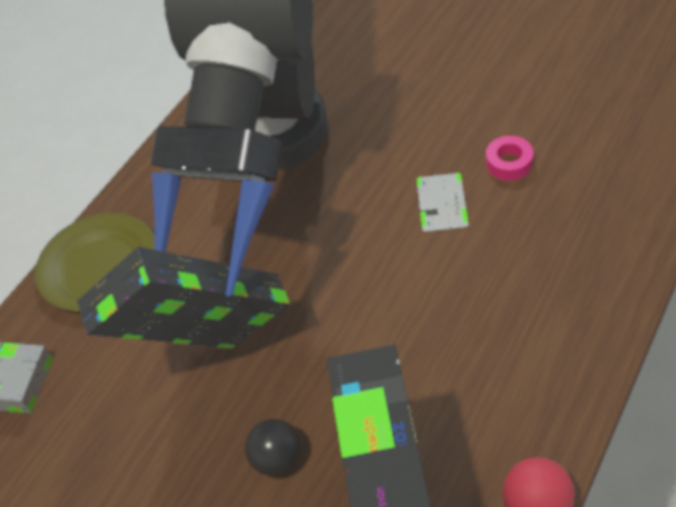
Q1. does the surface at (434, 191) exceed 90 cm in distance from the camera
(yes/no)
A1. Yes

Q2. Does the box at (386, 482) lie farther from the camera than the surface at (272, 469)? (yes/no)
A2. No

Q3. Guess how far the plate at (87, 255) is from the lens.
A3. By my estimate, the plate at (87, 255) is 116.4 cm from the camera.

Q4. Estimate how far from the lens the surface at (92, 254) is.
A4. From where the picture was taken, the surface at (92, 254) is about 116.4 cm away.

Q5. How far back from the lens is the ball at (538, 493)?
A5. Measured from the camera, the ball at (538, 493) is 83.5 cm away.

